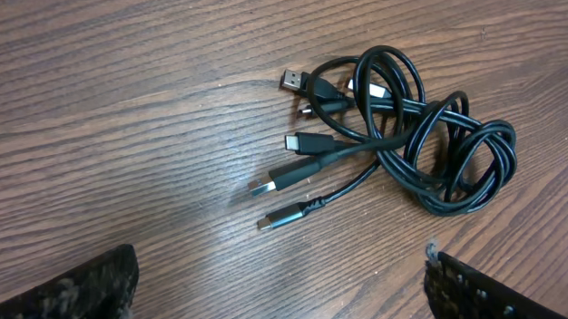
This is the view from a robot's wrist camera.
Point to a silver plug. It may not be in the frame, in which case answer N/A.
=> <291, 80>
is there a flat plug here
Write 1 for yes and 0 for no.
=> 1
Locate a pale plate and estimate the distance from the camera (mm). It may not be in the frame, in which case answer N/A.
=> N/A
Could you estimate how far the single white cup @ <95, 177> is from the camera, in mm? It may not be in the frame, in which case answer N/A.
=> N/A
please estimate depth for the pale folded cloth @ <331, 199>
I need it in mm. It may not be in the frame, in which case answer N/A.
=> N/A
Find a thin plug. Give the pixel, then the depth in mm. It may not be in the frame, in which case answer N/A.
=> <271, 222>, 183 millimetres
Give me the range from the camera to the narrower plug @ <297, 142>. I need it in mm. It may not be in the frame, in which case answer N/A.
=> 153 millimetres.
